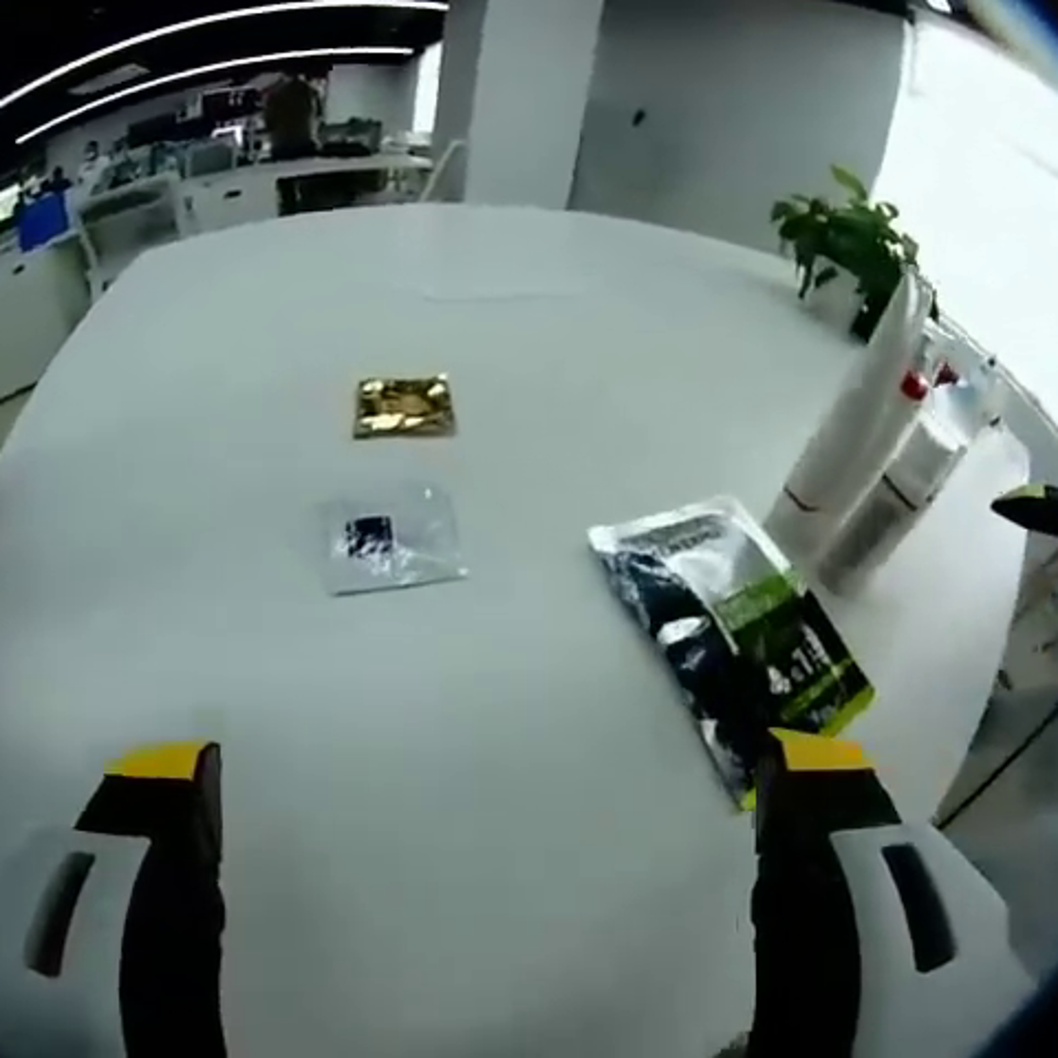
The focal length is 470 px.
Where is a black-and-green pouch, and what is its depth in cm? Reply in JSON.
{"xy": [732, 629], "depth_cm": 20.6}
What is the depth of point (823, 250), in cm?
63.0
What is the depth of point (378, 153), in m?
2.133
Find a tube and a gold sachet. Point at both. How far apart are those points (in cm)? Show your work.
Tube: pixel (856, 413), depth ~ 18.1 cm
Gold sachet: pixel (404, 406), depth ~ 30.4 cm
Gap across the image ~ 24.9 cm
Depth gap = 30.4 - 18.1 = 12.3 cm
Straight-line distance = sqrt(gap across the image**2 + depth gap**2) = sqrt(24.9**2 + 12.3**2) = 27.8 cm
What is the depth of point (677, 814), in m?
0.150
